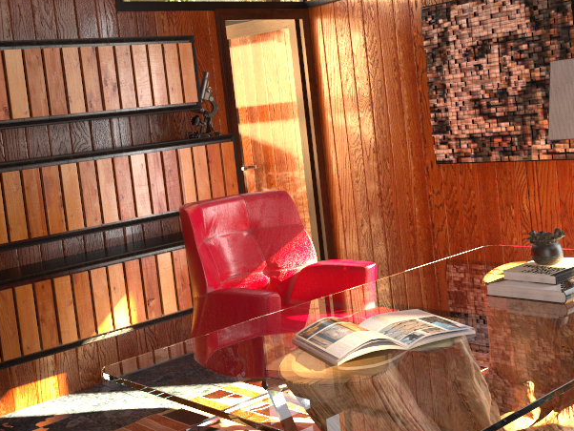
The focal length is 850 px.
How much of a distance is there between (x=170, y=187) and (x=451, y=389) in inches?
103

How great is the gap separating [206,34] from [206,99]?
48 cm

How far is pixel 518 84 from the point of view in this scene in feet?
13.9

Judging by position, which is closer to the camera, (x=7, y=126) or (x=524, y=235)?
(x=7, y=126)

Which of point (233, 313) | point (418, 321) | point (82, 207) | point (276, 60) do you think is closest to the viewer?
point (418, 321)

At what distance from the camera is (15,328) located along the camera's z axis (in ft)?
12.4

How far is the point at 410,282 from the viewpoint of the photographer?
3.06 meters

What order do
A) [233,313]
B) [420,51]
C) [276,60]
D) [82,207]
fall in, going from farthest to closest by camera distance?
[276,60] → [420,51] → [82,207] → [233,313]

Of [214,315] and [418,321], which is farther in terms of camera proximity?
[214,315]

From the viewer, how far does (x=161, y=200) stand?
168 inches

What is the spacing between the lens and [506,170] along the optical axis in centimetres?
444

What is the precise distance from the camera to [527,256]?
3301 mm

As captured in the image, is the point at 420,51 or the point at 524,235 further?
the point at 420,51

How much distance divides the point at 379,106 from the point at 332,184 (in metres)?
0.66

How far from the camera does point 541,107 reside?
13.6 ft

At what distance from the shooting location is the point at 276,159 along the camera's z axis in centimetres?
565

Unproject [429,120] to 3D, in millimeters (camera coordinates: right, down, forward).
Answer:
(805, -537, 4766)

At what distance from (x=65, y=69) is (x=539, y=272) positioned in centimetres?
236

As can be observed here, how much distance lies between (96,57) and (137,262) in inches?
40.2

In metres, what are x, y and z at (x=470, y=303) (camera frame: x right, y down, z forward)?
(0.57, 0.27, 2.67)

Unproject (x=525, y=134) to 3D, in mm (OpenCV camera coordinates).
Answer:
(1200, -406, 4249)

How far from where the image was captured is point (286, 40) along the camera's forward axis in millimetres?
5430

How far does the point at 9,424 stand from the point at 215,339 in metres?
1.84
